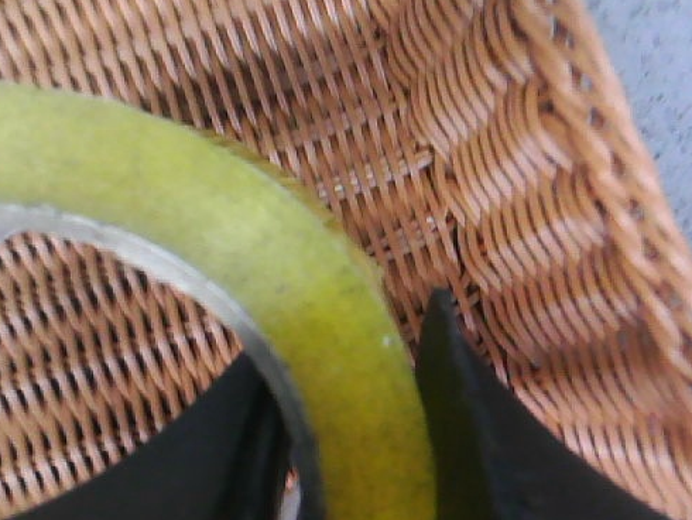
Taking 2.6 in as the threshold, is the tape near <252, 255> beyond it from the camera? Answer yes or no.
Yes

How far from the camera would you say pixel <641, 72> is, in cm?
21.9 cm

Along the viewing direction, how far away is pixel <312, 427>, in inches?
3.6 in

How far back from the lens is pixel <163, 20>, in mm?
218 mm

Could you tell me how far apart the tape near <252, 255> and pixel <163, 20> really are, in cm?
15.7 cm

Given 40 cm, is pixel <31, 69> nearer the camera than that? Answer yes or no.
Yes

